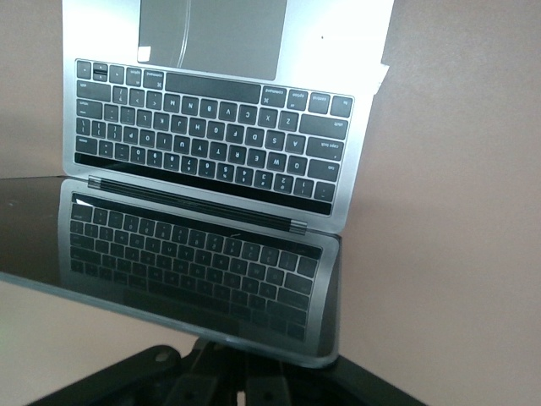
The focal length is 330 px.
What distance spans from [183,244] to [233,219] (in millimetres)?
82

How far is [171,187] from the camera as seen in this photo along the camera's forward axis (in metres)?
0.32

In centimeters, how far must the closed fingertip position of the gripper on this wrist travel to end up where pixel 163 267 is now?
6.6

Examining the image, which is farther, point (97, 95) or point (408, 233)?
point (97, 95)

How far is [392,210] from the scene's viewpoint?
11.34 inches

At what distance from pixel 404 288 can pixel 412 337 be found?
0.05 metres

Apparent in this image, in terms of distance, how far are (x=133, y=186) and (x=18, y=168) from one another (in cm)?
15.3

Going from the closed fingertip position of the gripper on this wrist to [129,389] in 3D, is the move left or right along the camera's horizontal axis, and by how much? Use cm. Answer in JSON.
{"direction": "left", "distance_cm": 3.1}

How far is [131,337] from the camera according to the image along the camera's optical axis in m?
0.38

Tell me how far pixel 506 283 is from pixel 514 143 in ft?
0.39

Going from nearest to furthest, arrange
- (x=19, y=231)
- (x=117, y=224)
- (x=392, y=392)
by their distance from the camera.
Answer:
1. (x=392, y=392)
2. (x=19, y=231)
3. (x=117, y=224)

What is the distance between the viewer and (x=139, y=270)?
7.20 inches

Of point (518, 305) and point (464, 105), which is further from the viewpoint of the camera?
point (518, 305)

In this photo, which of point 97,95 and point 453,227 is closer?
point 453,227

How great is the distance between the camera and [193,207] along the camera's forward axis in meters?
0.32

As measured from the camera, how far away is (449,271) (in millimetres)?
288

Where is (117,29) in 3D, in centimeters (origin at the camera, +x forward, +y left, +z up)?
(30.5, 14.6, 16.5)

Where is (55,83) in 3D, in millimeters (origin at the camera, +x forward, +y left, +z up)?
(336, 226, 126)

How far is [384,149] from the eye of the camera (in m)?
0.28

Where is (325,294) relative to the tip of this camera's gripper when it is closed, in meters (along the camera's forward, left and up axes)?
(0.016, -0.040, 0.010)

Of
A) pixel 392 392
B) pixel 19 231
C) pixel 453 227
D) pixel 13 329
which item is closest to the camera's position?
pixel 392 392

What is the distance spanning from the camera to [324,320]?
0.15 meters

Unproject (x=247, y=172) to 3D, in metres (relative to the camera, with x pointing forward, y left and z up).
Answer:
(0.304, 0.023, 0.029)

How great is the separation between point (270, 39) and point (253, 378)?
0.863ft

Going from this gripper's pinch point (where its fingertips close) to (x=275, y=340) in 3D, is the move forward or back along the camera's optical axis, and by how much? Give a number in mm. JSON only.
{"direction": "back", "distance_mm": 39}

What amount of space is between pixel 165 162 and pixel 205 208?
6.1 centimetres

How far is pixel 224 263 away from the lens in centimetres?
21.2
